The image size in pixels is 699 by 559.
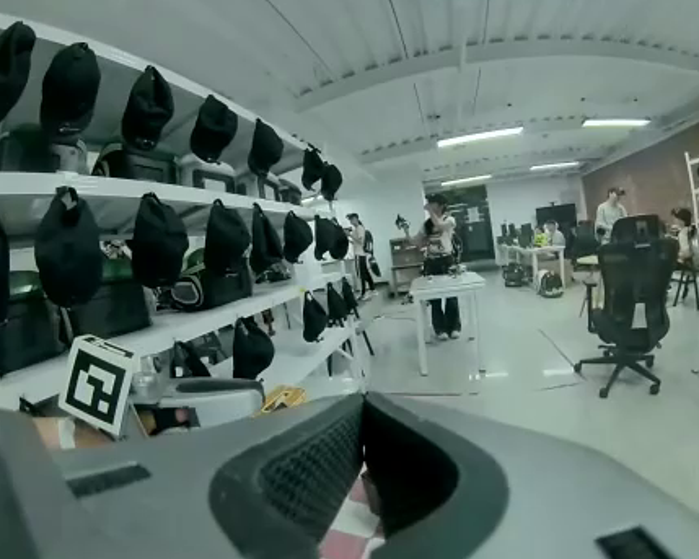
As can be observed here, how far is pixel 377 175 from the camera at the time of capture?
4.604 metres

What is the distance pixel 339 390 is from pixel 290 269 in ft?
3.227

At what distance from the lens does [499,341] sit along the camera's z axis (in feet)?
7.387

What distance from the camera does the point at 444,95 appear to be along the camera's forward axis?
7.868 ft

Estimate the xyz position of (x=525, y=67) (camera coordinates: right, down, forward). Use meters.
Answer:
(1.832, -2.258, 1.728)

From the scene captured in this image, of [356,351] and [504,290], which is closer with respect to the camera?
[356,351]

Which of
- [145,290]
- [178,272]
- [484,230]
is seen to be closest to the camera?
[178,272]

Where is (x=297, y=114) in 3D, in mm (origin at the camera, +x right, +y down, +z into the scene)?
(-593, -1807, 2386)

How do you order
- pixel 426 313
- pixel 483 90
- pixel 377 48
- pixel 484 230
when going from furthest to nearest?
pixel 484 230
pixel 426 313
pixel 483 90
pixel 377 48

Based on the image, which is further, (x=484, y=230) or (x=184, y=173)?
(x=484, y=230)

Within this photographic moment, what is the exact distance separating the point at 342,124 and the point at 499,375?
339.4cm

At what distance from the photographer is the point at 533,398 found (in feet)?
4.326

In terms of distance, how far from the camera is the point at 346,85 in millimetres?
2008

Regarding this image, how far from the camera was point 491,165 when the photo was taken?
4.054 m

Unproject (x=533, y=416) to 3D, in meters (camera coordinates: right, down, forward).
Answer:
(1.120, 0.854, 1.170)

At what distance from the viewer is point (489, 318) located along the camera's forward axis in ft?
9.604

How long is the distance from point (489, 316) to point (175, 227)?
3.433 metres

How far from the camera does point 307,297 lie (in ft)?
4.008

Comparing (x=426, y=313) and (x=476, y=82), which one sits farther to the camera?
(x=426, y=313)

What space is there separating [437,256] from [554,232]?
121.59 inches

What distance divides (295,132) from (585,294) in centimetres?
464.9

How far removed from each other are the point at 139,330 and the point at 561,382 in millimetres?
2397

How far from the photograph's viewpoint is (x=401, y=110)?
2.718 metres
